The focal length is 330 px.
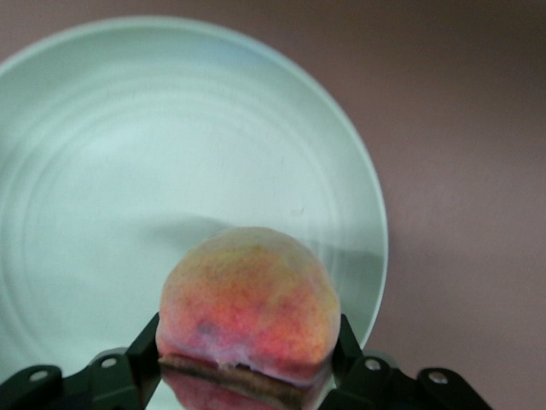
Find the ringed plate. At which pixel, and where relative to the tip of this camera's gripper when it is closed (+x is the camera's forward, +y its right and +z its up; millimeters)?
[111,154], offset (19, -80, 89)

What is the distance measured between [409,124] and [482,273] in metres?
0.110

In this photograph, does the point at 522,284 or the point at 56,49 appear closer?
the point at 56,49

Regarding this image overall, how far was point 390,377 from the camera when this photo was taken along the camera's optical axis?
0.106 metres

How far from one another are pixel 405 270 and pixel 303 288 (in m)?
0.123

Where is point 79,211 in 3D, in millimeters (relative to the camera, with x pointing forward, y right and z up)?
(182, -108, -3)

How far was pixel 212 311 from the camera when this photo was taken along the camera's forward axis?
109 mm

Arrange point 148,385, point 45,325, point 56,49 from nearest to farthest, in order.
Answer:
1. point 148,385
2. point 56,49
3. point 45,325

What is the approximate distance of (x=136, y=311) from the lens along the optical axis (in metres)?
0.189

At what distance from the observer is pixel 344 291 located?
0.639ft

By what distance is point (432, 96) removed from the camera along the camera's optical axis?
0.680 feet

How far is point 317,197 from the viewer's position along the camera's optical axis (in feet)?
0.646

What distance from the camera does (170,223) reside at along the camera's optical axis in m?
0.189

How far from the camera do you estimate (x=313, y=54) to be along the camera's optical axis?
0.197 m

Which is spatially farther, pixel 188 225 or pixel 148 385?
pixel 188 225

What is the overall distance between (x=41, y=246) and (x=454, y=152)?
252 mm

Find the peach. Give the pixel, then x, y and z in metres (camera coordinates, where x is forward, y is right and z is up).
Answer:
[247,299], at (0.108, -0.009, -0.030)

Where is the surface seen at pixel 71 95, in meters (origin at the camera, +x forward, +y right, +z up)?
(0.171, -0.107, 0.058)
